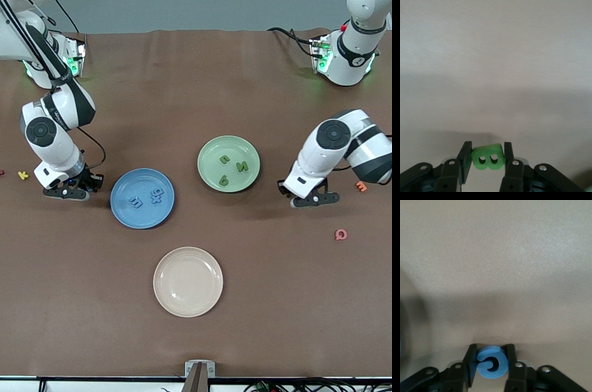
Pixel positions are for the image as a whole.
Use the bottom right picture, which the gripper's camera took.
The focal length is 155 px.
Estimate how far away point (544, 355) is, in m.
0.156
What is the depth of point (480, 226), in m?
0.142
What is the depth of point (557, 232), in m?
0.142
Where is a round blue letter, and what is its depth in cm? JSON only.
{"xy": [492, 363], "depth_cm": 15.0}
